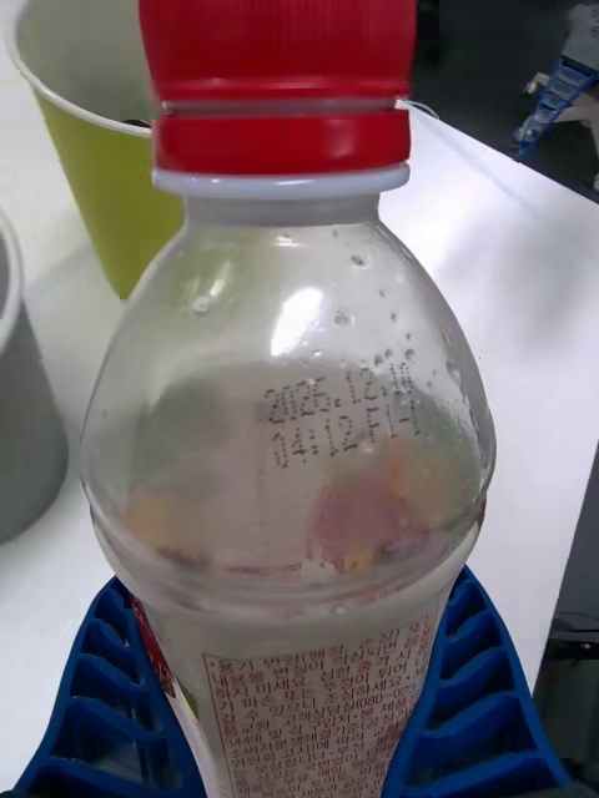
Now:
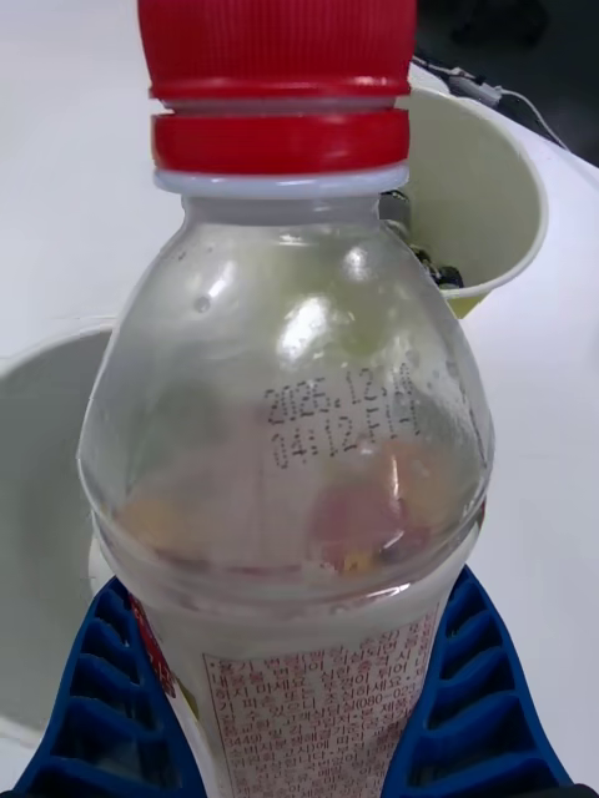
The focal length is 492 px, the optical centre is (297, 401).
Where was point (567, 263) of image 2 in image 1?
[415, 202]
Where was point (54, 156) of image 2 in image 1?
out of view
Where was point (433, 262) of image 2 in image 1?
hidden
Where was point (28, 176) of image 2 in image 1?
out of view
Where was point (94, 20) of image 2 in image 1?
out of view
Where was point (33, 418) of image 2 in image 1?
out of view
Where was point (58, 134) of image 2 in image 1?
out of view
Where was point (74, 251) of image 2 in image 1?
out of view
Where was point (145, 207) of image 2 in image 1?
out of view
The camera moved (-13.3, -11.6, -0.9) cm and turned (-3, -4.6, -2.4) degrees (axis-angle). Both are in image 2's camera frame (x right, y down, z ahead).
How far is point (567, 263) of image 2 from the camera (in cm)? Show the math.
In image 1: (415, 202)
Lens distortion: small
With the camera's turn undone = (415, 202) rotated by (3, 4.6, 2.4) degrees = (470, 172)
Parallax in x = 470 − 567 = -97 px
Pixels from centre = 470 − 297 = 173 px
Depth = (focal length × move right − pixels from centre × move ahead) ÷ parallax = (492 × (-13.3) − 173 × (-0.9)) ÷ (-97) = (-6543.6 − (-155.7)) ÷ (-97) = -6387.9 ÷ (-97) = 65.9 cm
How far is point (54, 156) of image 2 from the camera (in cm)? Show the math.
In image 1: out of view, so can't triangulate
Depth by eye ≈ 61.0 cm
